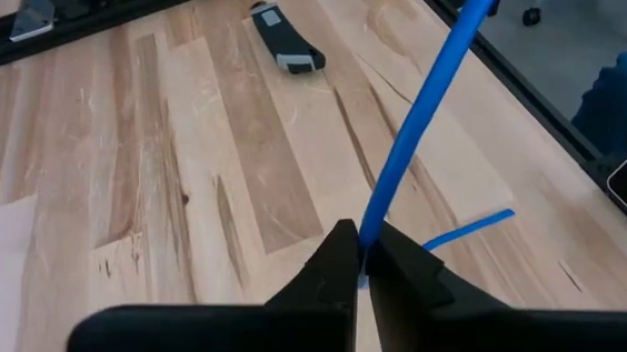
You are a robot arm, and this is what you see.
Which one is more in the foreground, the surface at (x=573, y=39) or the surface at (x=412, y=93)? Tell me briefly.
Should be the surface at (x=412, y=93).
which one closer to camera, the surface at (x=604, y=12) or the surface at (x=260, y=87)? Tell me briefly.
The surface at (x=260, y=87) is closer.
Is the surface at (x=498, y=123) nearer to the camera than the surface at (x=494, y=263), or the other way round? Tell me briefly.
Looks like the surface at (x=494, y=263).
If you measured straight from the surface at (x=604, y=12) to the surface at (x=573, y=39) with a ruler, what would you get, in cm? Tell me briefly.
~20.4 cm
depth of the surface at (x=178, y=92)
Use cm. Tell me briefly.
It's 35.7 cm away.
